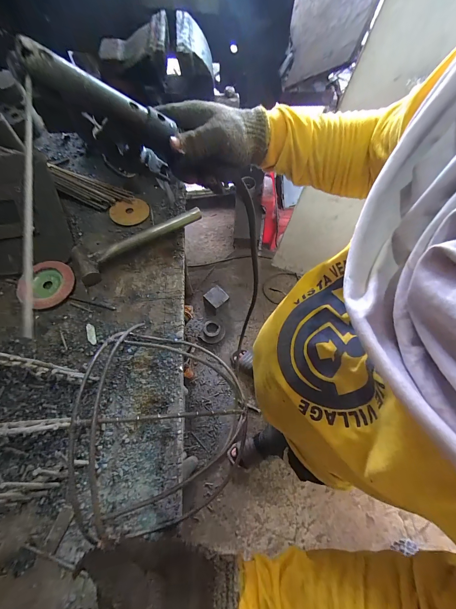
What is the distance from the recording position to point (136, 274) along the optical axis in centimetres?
47.0

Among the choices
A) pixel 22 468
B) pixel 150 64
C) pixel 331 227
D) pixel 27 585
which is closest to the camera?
pixel 27 585

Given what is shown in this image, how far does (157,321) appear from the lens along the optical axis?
433 mm

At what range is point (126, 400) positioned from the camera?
377 mm

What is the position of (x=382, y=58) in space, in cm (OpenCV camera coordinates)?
(45.5, -72.3, 75.1)

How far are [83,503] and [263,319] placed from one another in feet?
3.649

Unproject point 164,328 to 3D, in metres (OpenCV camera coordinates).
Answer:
(-0.103, 0.038, 0.427)

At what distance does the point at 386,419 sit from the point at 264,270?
4.313ft

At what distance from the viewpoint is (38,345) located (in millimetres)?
411

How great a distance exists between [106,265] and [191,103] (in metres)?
0.289

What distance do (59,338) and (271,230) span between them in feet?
4.185

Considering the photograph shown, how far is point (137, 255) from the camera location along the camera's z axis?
48.3 cm

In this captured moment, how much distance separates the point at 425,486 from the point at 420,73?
111.0 cm

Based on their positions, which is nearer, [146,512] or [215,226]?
[146,512]

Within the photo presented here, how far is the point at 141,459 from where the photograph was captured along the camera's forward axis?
0.343m

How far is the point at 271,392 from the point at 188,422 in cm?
91.5

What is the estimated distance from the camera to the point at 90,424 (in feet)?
1.179

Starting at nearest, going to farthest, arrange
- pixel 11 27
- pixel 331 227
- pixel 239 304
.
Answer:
pixel 11 27, pixel 331 227, pixel 239 304

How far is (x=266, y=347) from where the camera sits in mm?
350

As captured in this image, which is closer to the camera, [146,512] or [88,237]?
[146,512]

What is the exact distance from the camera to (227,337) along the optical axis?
1.305 meters

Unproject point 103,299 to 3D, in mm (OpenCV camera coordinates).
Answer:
(-212, -10, 448)

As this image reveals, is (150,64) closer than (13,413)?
No
